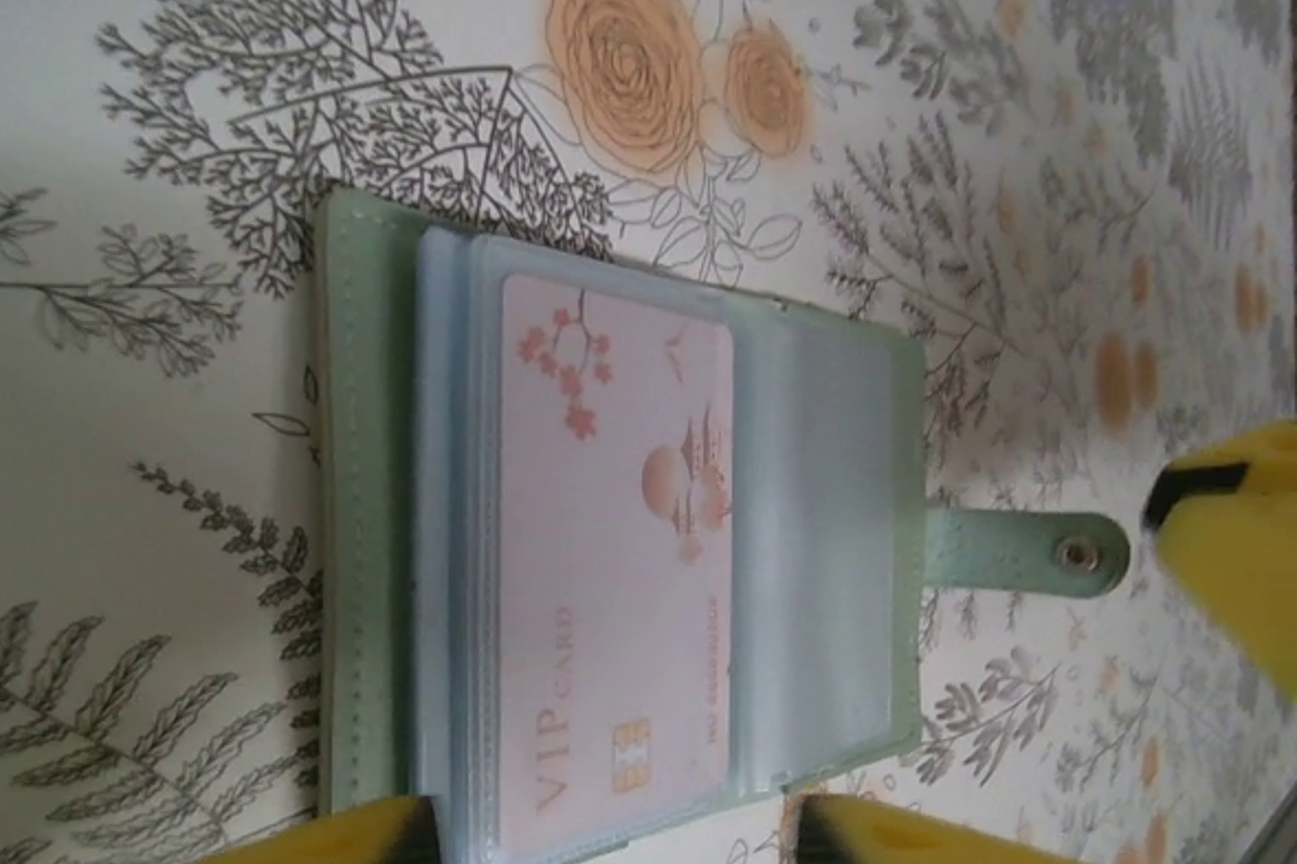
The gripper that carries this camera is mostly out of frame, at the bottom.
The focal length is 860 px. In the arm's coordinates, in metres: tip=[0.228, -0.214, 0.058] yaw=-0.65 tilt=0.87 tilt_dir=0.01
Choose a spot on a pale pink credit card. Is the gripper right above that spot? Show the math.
Pale pink credit card: at (605, 563)
Where the gripper would land: (437, 772)
Error right in the picture ≈ 0.030 m
Error up in the picture ≈ 0.029 m
Picture right, in the arm's axes = (cos(yaw), sin(yaw)) = (cos(-0.65), sin(-0.65)) = (0.796, -0.605)
Picture up, in the arm's axes = (-sin(yaw), cos(yaw)) = (0.605, 0.796)
Move = error right * picture right + error up * picture up = 0.030 * (0.796, -0.605) + 0.029 * (0.605, 0.796) = (0.041, 0.005) m
New position = tip + move = (0.228, -0.214) + (0.041, 0.005) = (0.269, -0.209) m
Distance to move = sqrt(0.041^2 + 0.005^2) = 0.041 m
Lined up (within 0.02 m)? 0.041 >= 0.02, so no
